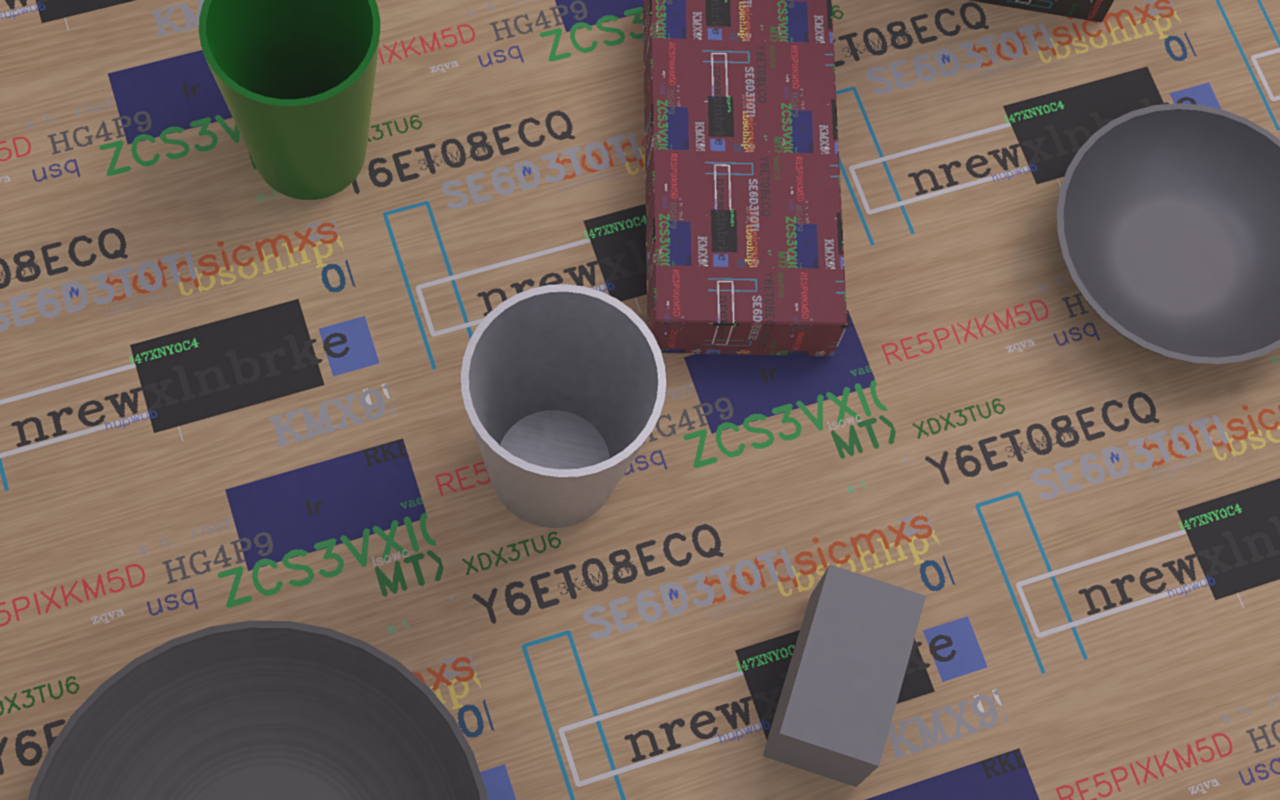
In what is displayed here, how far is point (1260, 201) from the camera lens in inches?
38.65

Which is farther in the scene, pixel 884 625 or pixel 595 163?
pixel 595 163

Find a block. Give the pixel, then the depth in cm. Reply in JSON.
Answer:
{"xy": [845, 676], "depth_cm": 84.8}

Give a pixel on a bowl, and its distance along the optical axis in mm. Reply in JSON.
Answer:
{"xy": [1178, 231], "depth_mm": 983}

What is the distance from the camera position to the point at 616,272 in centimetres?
95.8

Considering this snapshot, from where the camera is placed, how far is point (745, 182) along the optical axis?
0.934 m

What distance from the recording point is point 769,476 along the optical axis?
3.052 feet

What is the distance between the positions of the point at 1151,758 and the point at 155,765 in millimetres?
423

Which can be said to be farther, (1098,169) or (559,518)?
(1098,169)

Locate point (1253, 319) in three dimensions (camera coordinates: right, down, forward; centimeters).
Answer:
(28.4, -3.7, 96.2)

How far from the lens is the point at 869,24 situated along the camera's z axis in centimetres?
101.2

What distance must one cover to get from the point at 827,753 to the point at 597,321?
7.84 inches

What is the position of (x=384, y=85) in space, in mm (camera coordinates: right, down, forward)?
(-121, -148, 981)

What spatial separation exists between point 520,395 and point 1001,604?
0.231 m

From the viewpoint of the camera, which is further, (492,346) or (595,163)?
(595,163)

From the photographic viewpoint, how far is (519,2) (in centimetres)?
100.2

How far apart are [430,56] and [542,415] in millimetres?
189

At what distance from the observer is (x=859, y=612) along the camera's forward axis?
0.857 meters

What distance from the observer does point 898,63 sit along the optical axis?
1.006m
